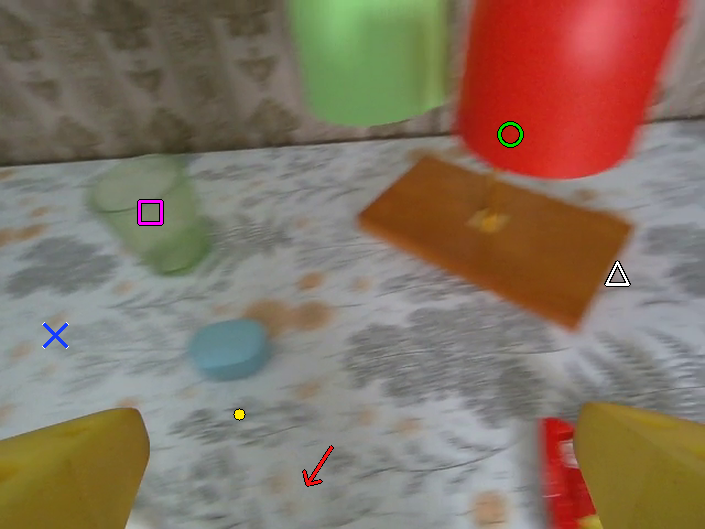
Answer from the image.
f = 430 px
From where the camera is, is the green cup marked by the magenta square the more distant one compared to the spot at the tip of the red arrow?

Yes

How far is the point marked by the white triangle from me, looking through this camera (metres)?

0.346 m

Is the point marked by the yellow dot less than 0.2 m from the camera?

No

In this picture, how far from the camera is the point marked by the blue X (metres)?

0.377 m

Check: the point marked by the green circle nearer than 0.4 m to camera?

Yes

